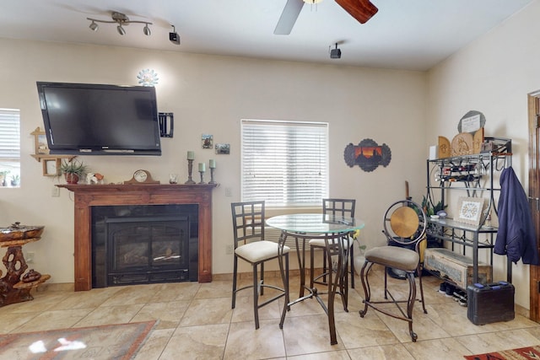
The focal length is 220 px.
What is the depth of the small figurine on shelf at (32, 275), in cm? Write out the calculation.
Endpoints: (22, 276), (41, 275)
Actual size: about 21.4 cm
Size in the image = sqrt((41 - 22)^2 + (276 - 275)^2) = 19 px
Distance from the camera = focal length * actual size / size in the image = 220 * 21.4 / 19 = 247.8 cm
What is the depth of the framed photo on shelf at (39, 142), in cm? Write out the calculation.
Endpoints: (36, 127), (42, 154)
Actual size: about 33.7 cm
Size in the image = sqrt((42 - 36)^2 + (154 - 127)^2) = 28 px
Distance from the camera = focal length * actual size / size in the image = 220 * 33.7 / 28 = 264.8 cm
